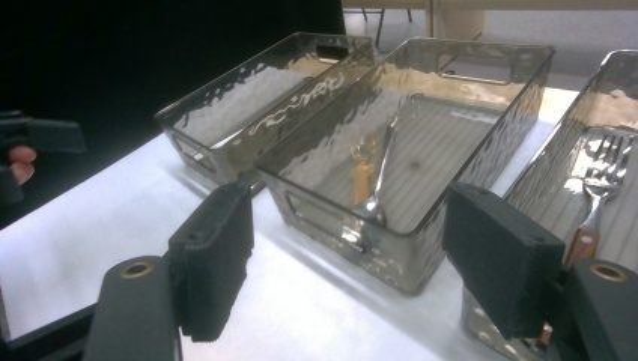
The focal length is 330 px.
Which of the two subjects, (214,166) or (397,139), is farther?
(397,139)

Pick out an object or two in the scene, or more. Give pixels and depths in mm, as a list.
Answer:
- fork (602, 181): 273 mm

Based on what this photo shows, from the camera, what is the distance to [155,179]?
43.9 cm

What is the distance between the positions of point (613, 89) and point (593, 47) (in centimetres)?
154.6

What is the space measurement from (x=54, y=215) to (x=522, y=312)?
0.537 metres

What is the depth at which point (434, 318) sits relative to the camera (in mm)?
227

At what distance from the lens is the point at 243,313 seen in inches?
10.40

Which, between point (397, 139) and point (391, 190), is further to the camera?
point (397, 139)

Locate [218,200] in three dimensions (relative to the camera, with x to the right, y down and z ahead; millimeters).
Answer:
(-25, 5, 82)

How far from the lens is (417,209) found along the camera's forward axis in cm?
29.7

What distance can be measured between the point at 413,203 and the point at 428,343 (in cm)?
12.4

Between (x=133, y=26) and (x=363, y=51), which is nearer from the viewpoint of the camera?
(x=363, y=51)

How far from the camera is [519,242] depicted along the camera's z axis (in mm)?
67

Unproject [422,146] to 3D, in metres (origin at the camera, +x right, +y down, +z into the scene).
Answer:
(0.114, -0.037, 0.359)

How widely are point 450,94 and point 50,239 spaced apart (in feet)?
1.723

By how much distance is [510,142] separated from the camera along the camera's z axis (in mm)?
291

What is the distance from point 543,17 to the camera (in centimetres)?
174.5

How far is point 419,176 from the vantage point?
1.075 feet
